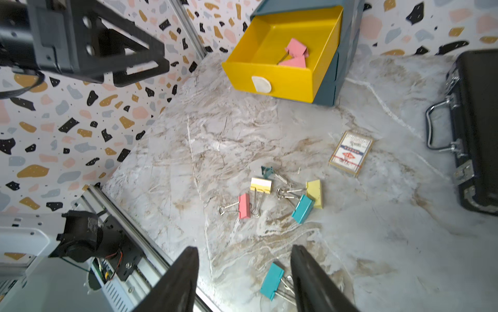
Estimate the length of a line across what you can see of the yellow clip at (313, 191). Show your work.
True size ≈ 5.1 cm
Opposite edges: (313, 181), (314, 207)
Size in the image = √((314 − 313)² + (207 − 181)²) = 26 px
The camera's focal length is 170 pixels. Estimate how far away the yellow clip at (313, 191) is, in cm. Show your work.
Depth = focal length × true size / size in the image = 170 × 5.1 / 26 = 33.3 cm
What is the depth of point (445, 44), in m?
0.427
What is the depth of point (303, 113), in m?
0.484
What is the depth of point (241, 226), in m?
0.394
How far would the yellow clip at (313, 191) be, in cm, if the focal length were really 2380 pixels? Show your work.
Depth = focal length × true size / size in the image = 2380 × 5.1 / 26 = 466.8 cm
